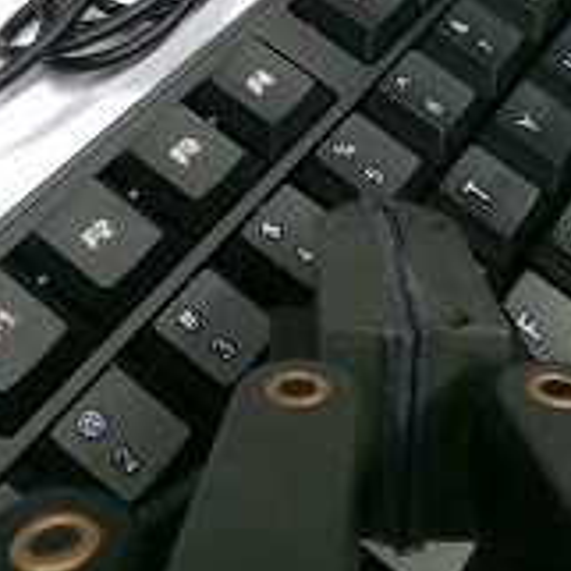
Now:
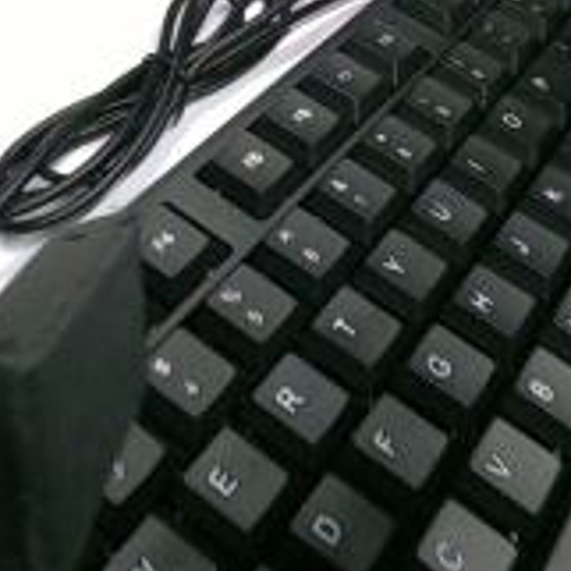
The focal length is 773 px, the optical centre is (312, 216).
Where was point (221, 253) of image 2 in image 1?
[327, 99]
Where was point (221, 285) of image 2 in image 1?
[331, 136]
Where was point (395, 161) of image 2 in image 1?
[521, 2]
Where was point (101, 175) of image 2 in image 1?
[169, 7]
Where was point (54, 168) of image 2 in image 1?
out of view
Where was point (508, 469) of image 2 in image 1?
out of view
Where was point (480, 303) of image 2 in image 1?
out of view
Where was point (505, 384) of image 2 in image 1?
out of view
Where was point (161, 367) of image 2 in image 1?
[268, 229]
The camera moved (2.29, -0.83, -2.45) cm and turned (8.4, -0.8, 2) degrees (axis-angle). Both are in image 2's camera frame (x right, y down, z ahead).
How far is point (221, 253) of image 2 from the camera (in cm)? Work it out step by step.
In image 1: (327, 99)
Lens distortion: small
With the camera's turn undone = (327, 99) rotated by (-8.4, 0.8, -2) degrees = (336, 213)
Parallax in x = 336 - 221 = 115 px
Pixels from centre = 336 - 312 = 24 px
Depth = (focal length * move right - pixels from centre * move ahead) / parallax = (773 * 2.29 - 24 * (-2.45)) / 115 = (1770.17 - (-58.8)) / 115 = 1828.97 / 115 = 15.9 cm
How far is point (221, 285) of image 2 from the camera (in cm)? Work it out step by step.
In image 1: (331, 136)
Lens distortion: small
With the camera's turn undone = (331, 136) rotated by (-8.4, 0.8, -2) degrees = (341, 249)
Parallax in x = 341 - 221 = 120 px
Pixels from centre = 341 - 312 = 29 px
Depth = (focal length * move right - pixels from centre * move ahead) / parallax = (773 * 2.29 - 29 * (-2.45)) / 120 = (1770.17 - (-71.05)) / 120 = 1841.22 / 120 = 15.3 cm
